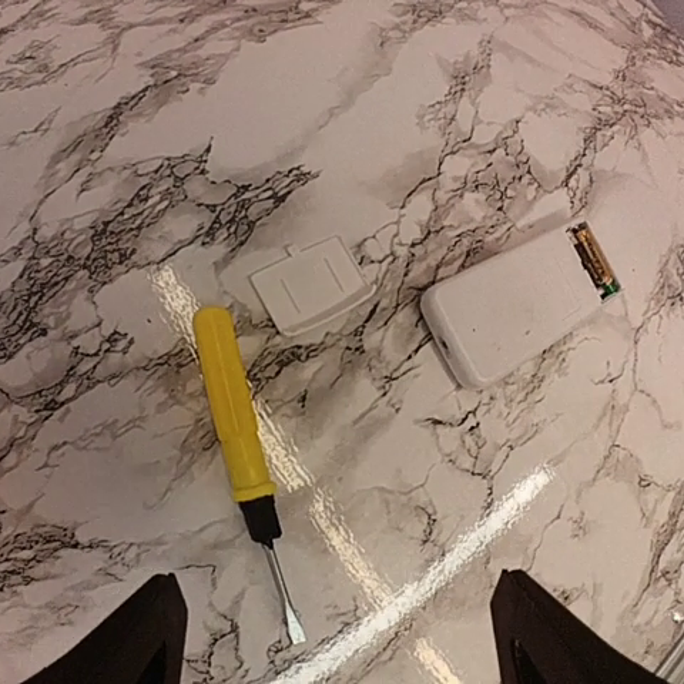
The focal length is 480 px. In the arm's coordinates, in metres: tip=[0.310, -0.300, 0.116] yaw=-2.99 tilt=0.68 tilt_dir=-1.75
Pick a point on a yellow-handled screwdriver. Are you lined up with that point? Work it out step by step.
Yellow-handled screwdriver: pixel (215, 334)
Where the gripper would land, going straight down: (280, 534)
Gap right in the picture ≈ -0.026 m
Gap up in the picture ≈ 0.081 m
Picture right, in the arm's axes = (cos(yaw), sin(yaw)) = (cos(-2.99), sin(-2.99)) = (-0.989, -0.151)
Picture up, in the arm's axes = (-sin(yaw), cos(yaw)) = (0.151, -0.989)
Move = gap right · picture right + gap up · picture up = -0.026 · (-0.989, -0.151) + 0.081 · (0.151, -0.989) = (0.038, -0.076) m
New position = tip + move = (0.310, -0.300) + (0.038, -0.076) = (0.348, -0.376) m
Distance to move = √(0.038² + (-0.076)²) = 0.085 m
Lined up (within 0.02 m)? 0.085 ≥ 0.02, so no
